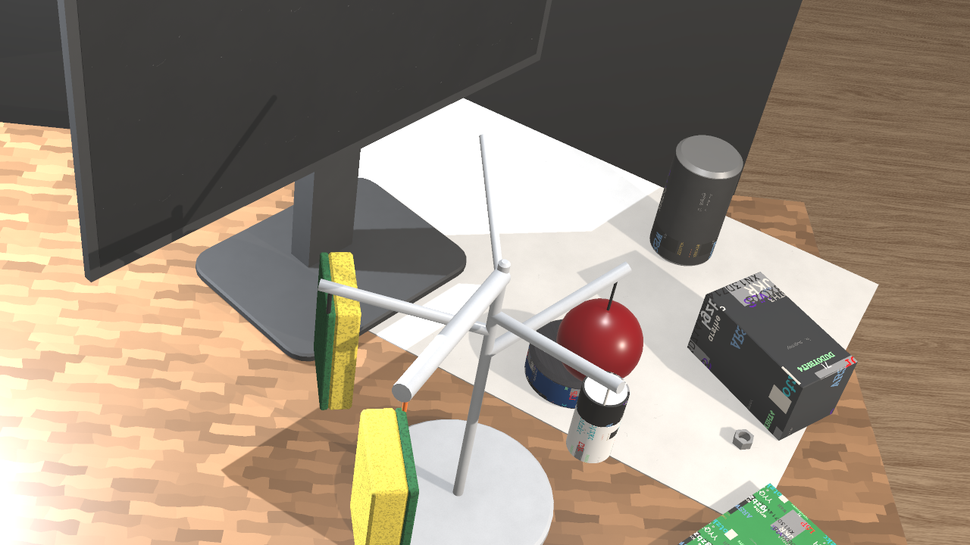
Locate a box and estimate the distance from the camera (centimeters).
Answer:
(771, 355), 112.5 centimeters

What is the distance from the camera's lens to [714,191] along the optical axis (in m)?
1.235

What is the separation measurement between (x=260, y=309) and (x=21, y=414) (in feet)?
0.733

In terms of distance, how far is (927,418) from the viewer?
2.168m

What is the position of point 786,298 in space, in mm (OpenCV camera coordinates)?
(276, 24, 1182)

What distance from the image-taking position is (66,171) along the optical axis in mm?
1283

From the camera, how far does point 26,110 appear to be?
1.606 meters

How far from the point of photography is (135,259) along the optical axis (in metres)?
1.009

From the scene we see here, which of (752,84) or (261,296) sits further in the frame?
(752,84)

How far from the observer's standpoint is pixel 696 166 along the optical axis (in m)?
1.226

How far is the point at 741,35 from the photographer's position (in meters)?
1.546

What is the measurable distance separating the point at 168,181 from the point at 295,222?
0.221m

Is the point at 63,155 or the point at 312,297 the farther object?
the point at 63,155

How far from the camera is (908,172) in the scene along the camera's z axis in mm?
2681

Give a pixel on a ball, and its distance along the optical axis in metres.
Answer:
(602, 336), 0.961 metres

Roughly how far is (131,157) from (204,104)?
0.225 ft

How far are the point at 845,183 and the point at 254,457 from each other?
6.046 feet

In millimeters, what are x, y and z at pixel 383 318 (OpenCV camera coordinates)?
(-93, 42, 1185)

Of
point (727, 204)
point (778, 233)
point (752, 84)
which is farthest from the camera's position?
point (752, 84)
